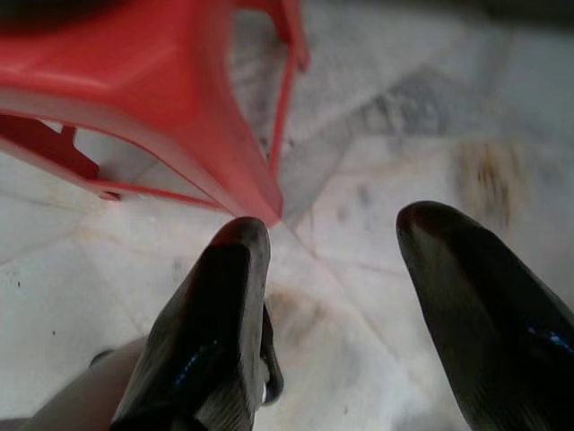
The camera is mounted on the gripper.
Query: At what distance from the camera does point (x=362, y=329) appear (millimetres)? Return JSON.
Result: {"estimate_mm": 602}
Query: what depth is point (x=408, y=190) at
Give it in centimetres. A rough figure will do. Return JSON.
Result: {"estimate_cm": 64}
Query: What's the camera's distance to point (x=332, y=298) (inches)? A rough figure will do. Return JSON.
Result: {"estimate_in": 24}
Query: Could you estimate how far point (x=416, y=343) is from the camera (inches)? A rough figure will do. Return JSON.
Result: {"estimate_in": 23}
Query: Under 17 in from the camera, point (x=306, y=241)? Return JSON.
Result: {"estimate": false}
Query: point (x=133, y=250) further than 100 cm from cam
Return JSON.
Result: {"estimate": false}
